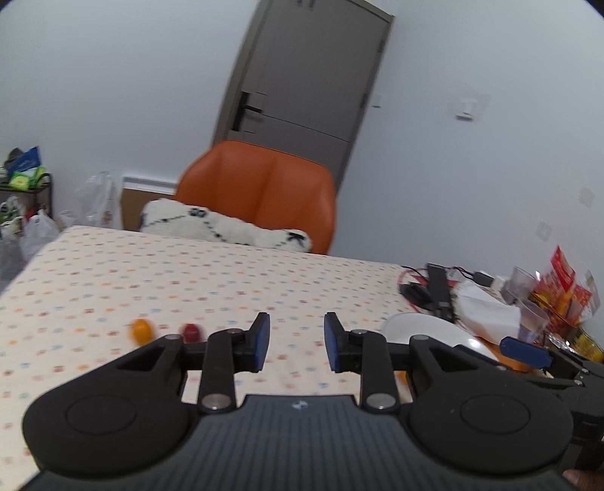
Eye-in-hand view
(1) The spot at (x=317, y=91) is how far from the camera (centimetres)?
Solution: I'd say 152.6 centimetres.
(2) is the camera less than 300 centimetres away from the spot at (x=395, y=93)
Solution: yes
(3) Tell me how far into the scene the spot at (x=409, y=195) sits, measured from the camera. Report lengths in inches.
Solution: Close to 50.5 inches.
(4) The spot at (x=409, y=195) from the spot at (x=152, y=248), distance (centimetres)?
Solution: I'd say 120.0 centimetres.
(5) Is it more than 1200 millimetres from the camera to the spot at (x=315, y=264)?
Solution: no
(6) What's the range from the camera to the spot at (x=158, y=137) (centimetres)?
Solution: Roughly 135.1 centimetres.
